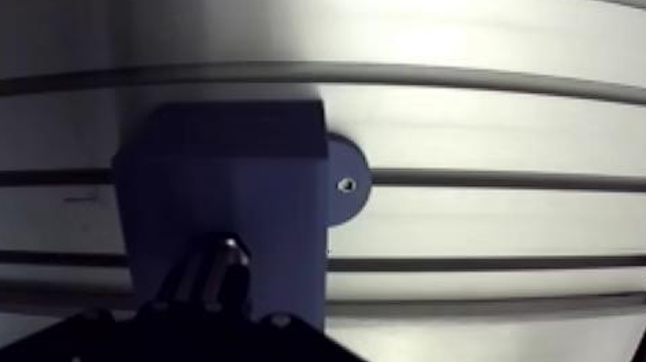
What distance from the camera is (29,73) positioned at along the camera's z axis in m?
0.222

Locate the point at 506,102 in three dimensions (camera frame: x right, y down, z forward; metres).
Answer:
(0.086, -0.038, 0.236)

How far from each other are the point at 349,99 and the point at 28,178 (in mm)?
174

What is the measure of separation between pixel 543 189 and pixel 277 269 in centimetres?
15.0

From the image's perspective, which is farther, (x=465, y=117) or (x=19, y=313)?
(x=19, y=313)

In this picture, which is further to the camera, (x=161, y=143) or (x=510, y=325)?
(x=510, y=325)

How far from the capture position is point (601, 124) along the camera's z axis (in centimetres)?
24.0

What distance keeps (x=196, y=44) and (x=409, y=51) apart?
9.3 centimetres

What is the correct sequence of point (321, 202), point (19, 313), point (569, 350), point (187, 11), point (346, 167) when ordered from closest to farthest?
point (321, 202)
point (187, 11)
point (346, 167)
point (19, 313)
point (569, 350)

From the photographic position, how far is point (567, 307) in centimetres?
28.1

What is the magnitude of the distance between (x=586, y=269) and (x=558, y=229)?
0.038 meters

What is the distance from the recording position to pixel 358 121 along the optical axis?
0.781ft

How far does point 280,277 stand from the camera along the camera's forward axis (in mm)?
188

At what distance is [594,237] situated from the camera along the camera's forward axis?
10.52 inches

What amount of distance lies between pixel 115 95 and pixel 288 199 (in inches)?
4.32

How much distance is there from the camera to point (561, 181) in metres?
0.260

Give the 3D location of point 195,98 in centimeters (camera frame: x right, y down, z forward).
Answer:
(-5.7, -3.8, 23.2)

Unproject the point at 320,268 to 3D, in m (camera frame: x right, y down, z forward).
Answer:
(-0.001, 0.031, 0.187)

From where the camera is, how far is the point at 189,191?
0.573 feet

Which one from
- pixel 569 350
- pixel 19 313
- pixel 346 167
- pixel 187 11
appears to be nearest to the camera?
pixel 187 11

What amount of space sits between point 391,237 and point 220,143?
11.4cm

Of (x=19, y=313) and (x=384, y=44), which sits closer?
(x=384, y=44)

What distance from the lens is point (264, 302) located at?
0.626ft
